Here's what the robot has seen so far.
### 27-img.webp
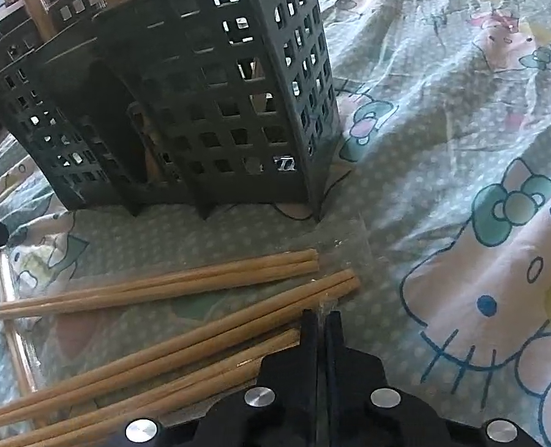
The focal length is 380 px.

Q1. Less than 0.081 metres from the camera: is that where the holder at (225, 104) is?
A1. no

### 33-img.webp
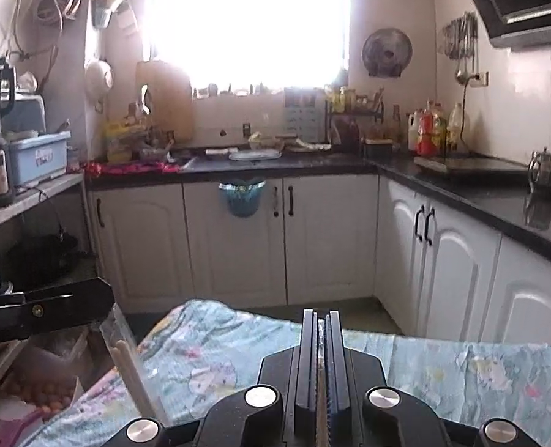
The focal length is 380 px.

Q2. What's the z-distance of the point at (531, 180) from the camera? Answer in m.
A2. I'd estimate 0.982 metres.

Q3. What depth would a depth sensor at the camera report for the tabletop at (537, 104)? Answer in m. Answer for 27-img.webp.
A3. It's roughly 0.163 metres from the lens.

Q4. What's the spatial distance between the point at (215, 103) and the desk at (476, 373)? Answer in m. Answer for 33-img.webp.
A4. 1.834 metres or so.

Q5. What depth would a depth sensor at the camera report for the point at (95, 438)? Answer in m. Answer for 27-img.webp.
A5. Around 0.117 metres.

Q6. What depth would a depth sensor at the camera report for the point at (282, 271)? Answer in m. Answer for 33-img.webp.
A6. Its depth is about 1.637 metres.

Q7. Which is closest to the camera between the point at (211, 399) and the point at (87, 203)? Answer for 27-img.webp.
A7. The point at (211, 399) is closer to the camera.

